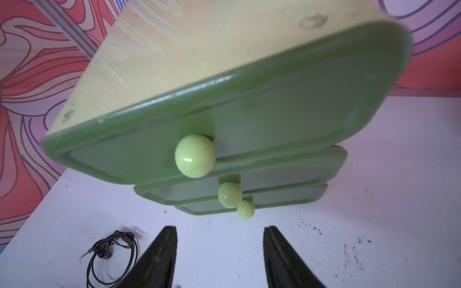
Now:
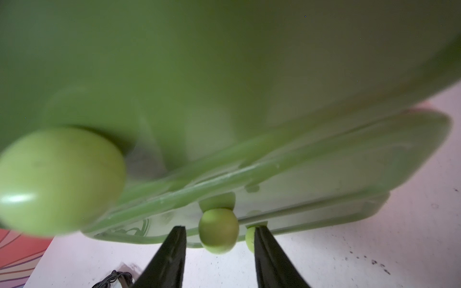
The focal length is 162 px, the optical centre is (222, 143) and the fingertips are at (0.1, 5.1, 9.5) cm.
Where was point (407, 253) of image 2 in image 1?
[333, 223]
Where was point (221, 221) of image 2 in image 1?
[233, 193]
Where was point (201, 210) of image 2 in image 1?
[219, 182]
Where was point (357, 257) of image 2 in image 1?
[305, 225]
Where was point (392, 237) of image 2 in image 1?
[327, 214]
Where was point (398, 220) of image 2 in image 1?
[332, 204]
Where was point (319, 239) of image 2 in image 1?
[284, 213]
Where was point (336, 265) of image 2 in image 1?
[292, 229]
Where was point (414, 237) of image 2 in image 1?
[339, 214]
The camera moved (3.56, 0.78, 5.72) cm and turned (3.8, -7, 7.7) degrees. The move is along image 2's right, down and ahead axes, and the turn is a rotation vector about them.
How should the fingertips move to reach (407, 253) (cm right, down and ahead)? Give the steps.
In image 1: (333, 223)
Lens distortion: small
With the camera's turn undone = (333, 223) rotated by (-3.8, 7, -7.7) degrees = (382, 227)
Parallax in y = 227 - 253 = -26 px
Pixels from centre = 227 - 143 = 84 px
Depth = (focal length * move down - pixels from centre * move ahead) / parallax = (162 * 0.78 - 84 * 5.72) / (-26) = (126.36 - 480.48) / (-26) = -354.12 / (-26) = 13.6 cm
Right of the camera ~ 15.6 cm
Down from the camera ~ 8.6 cm
From the fingertips = (right, down, depth) - fingertips = (15.6, 8.6, 13.6) - (0.1, 5.1, 9.5) = (15.5, 3.5, 4.1) cm
Is that point where the fingertips would close? no
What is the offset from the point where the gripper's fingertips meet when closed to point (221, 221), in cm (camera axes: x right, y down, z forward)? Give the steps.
In image 1: (233, 193)
Lens distortion: small
With the camera's turn undone = (233, 193) rotated by (-3.8, 7, -7.7) degrees = (261, 203)
Parallax in x = 261 - 221 = 40 px
Pixels from centre = 261 - 222 = 39 px
Depth = (focal length * move right - pixels from centre * move ahead) / parallax = (162 * 3.56 - 39 * 5.72) / 40 = (576.72 - 223.08) / 40 = 353.64 / 40 = 8.8 cm
Right of the camera ~ -0.1 cm
Down from the camera ~ 4.0 cm
From the fingertips = (right, down, depth) - fingertips = (-0.1, 4.0, 8.8) - (0.1, 5.1, 9.5) = (-0.2, -1.1, -0.7) cm
Is that point where the fingertips would close? maybe
